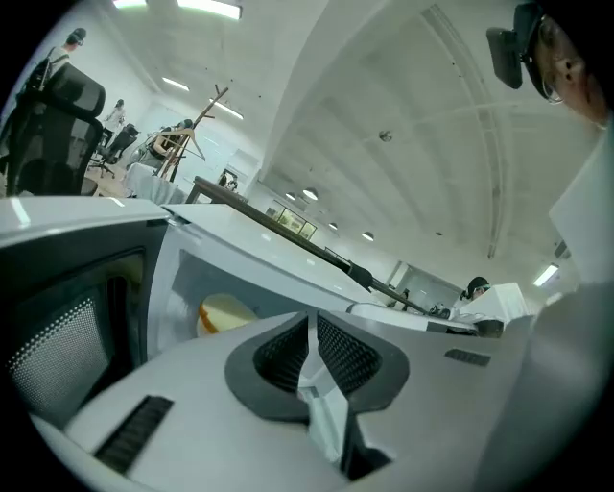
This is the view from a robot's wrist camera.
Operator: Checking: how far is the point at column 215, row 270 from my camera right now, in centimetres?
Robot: 36.6 cm.
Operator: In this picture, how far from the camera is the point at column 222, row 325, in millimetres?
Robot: 215 mm.
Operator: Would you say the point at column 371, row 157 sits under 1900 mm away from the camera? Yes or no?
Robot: No.
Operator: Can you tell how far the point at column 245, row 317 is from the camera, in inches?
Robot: 10.5 in.
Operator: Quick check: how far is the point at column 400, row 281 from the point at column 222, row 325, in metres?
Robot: 6.587 m.
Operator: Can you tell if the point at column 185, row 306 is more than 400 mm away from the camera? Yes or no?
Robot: No.
